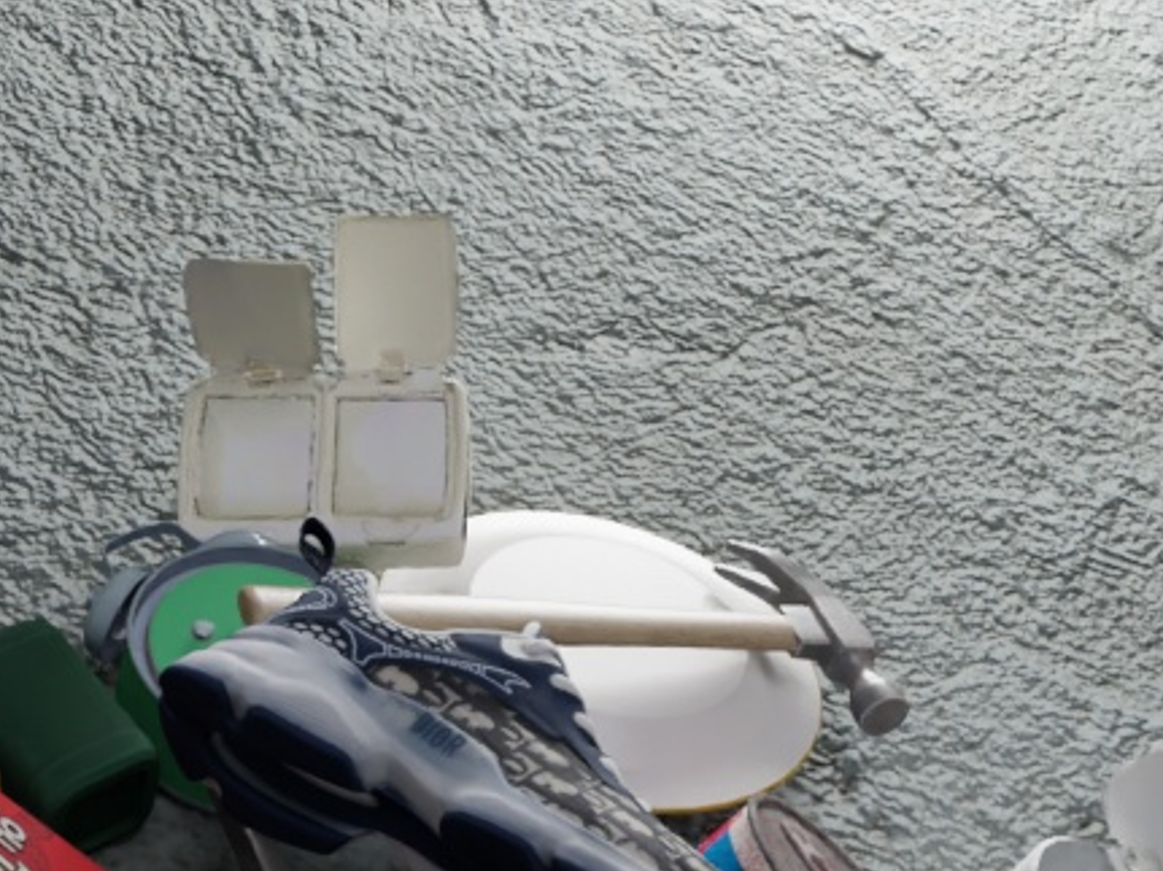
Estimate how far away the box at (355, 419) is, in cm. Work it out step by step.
Edge pixels: (353, 214), (353, 561)
True size parallel to the image plane ≈ 17.0 cm
Size in pixels = 561 - 214 = 347 px
Focal length ≈ 2480 px
Depth = focal length · true size / size in pixels = 2480 · 17.0 / 347 = 121.5 cm
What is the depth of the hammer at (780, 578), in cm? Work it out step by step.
Edge pixels: (240, 594), (908, 717)
True size parallel to the image plane ≈ 31.9 cm
Size in pixels = √((908 - 240)² + (717 - 594)²) = 679 px
Depth = focal length · true size / size in pixels = 2480 · 31.9 / 679 = 116.5 cm
